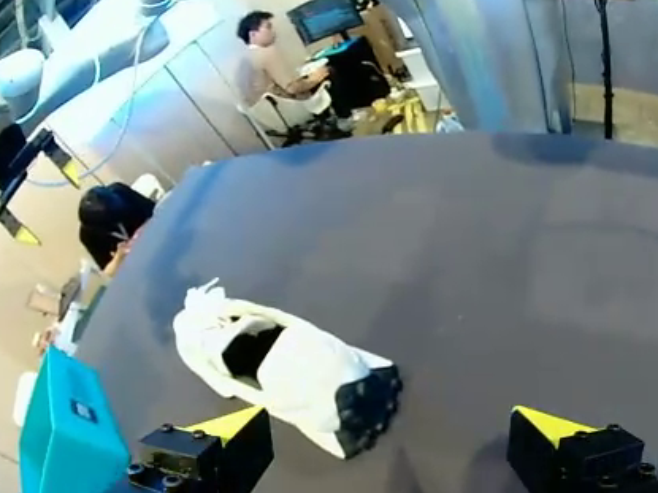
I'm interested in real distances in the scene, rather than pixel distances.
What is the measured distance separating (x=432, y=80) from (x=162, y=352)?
2.05 metres

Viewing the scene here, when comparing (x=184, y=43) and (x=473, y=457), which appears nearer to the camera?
(x=473, y=457)

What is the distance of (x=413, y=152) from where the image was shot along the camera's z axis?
457mm

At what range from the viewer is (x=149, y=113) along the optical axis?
1887 mm

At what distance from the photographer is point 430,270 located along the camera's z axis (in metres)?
0.31

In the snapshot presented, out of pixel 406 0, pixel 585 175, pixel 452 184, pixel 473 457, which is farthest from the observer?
pixel 406 0

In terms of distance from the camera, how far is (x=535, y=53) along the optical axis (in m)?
0.53

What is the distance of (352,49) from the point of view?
2.22 m

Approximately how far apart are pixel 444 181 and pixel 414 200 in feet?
0.15

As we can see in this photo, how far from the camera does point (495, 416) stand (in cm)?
19.8

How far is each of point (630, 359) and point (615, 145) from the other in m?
0.27

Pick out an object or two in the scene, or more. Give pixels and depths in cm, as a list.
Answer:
- sneaker (292, 363): 18.6 cm

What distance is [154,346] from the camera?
51.2 centimetres

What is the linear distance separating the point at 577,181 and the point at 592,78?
6.595ft

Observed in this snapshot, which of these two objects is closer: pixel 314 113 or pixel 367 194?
pixel 367 194

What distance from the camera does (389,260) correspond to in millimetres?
349

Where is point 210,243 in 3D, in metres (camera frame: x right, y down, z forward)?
(-0.227, -0.010, 0.612)

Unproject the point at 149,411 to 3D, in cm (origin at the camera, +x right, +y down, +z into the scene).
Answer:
(-28.8, 23.5, 41.7)
